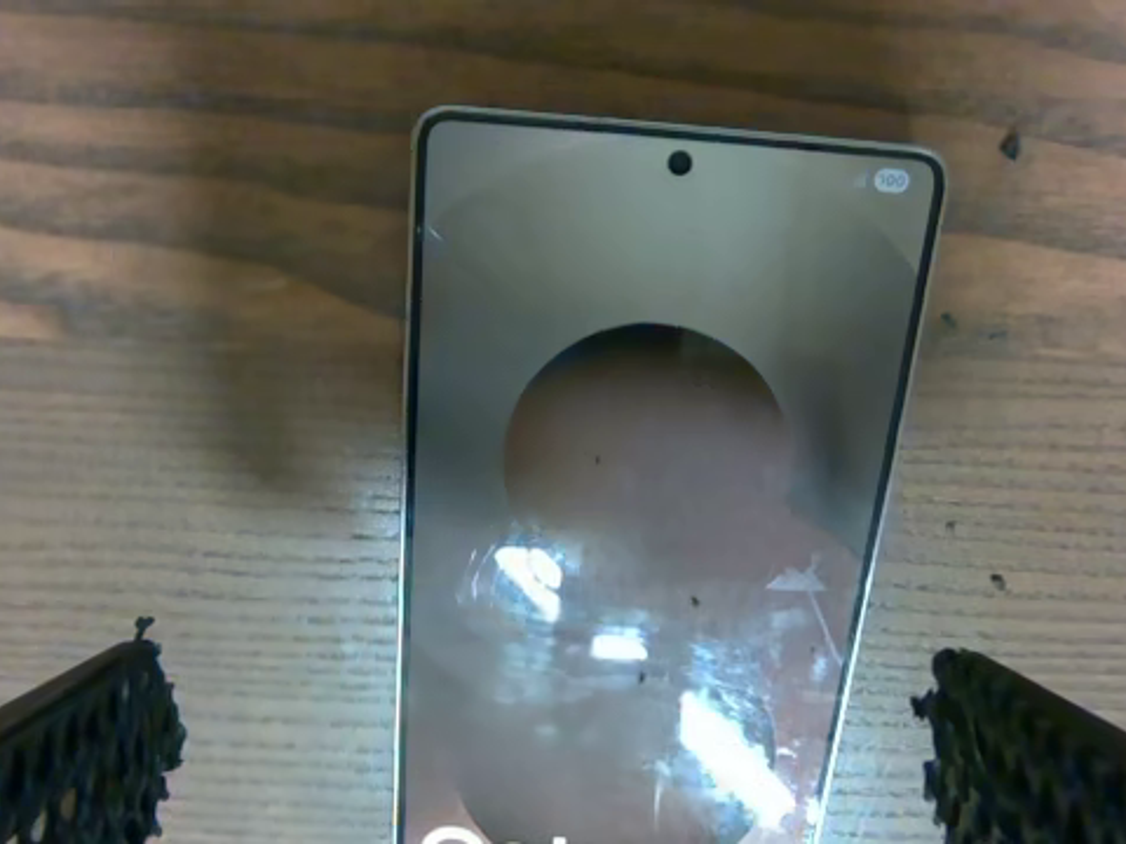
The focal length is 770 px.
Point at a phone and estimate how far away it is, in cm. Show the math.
Pixel: (667, 270)
Edge pixels: (406, 474), (884, 494)
Apparent size = sqrt((884 - 406)**2 + (494 - 474)**2) = 478 px
Physical size ~ 8.1 cm
Distance from the camera = focal length * physical size / apparent size = 770 * 8.1 / 478 = 13.0 cm
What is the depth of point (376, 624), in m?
0.137
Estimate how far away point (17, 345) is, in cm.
12.5
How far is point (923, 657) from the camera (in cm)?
13.9
